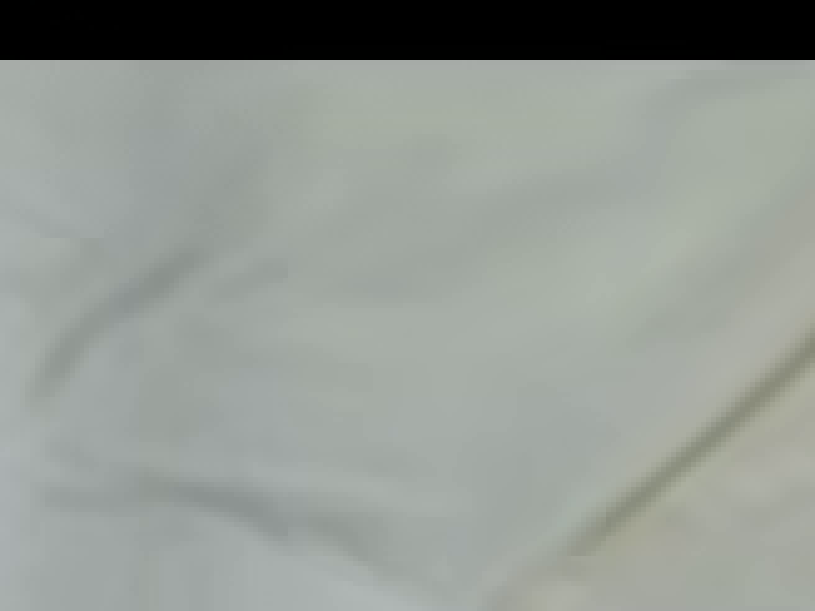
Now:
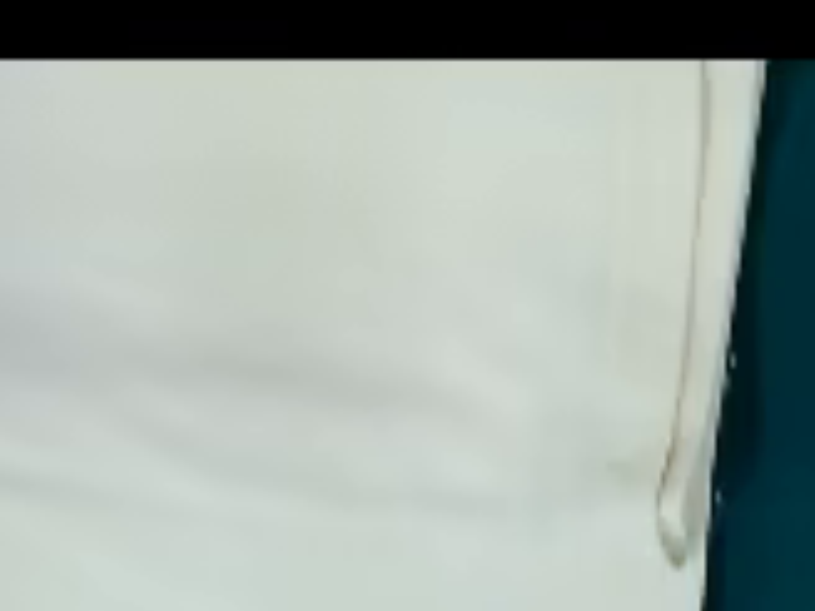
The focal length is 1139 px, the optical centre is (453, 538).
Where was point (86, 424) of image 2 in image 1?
[447, 304]
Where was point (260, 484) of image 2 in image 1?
[592, 375]
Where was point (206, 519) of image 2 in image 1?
[534, 403]
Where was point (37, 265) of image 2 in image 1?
[438, 155]
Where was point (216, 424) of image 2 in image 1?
[563, 314]
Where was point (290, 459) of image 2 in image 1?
[625, 354]
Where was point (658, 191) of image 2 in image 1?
out of view
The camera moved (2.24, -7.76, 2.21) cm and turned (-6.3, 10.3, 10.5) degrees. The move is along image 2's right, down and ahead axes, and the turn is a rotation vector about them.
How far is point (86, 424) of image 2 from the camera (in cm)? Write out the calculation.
Match in image 1: (447, 304)
Lens distortion: small
With the camera's turn undone = (447, 304) rotated by (6.3, -10.3, -10.5) degrees = (180, 188)
Parallax in y = 188 − 424 = -236 px
Pixels from centre = 188 − 538 = -350 px
Depth = (focal length × move down − pixels from centre × move ahead) ÷ parallax = (1139 × (-7.76) − (-350) × 2.21) ÷ (-236) = (-8838.64 − (-773.5)) ÷ (-236) = -8065.14 ÷ (-236) = 34.2 cm
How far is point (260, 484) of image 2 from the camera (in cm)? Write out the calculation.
Match in image 1: (592, 375)
Lens distortion: small
With the camera's turn undone = (592, 375) rotated by (6.3, -10.3, -10.5) degrees = (344, 241)
Parallax in y = 241 − 484 = -243 px
Pixels from centre = 241 − 538 = -297 px
Depth = (focal length × move down − pixels from centre × move ahead) ÷ parallax = (1139 × (-7.76) − (-297) × 2.21) ÷ (-243) = (-8838.64 − (-656.37)) ÷ (-243) = -8182.27 ÷ (-243) = 33.7 cm
